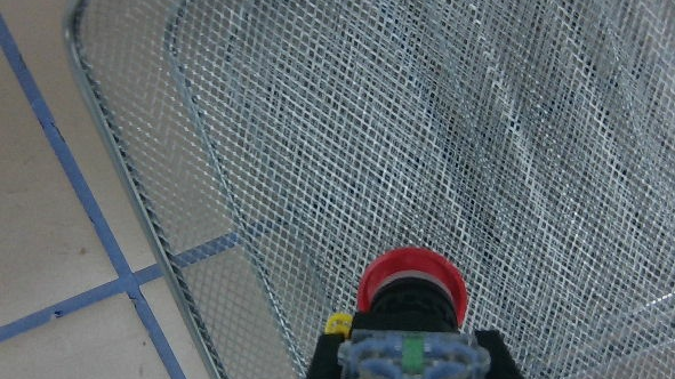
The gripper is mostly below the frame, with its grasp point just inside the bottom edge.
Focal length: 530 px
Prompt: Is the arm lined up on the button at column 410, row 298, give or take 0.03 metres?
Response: yep

